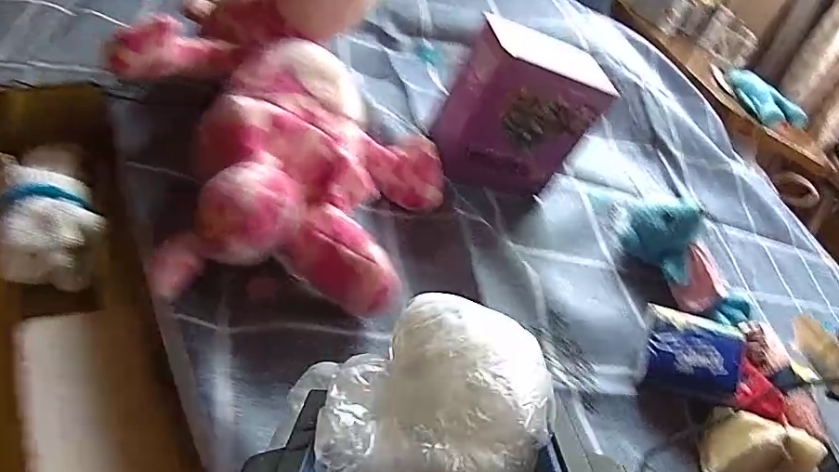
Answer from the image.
To place the purple box @ (526, 95) at the pink spotted plush toy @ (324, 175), the robot would have to move it horizontally to the left in the image.
Looking at the image, the purple box @ (526, 95) is positioned relative to the pink spotted plush toy in this vertical direction: up.
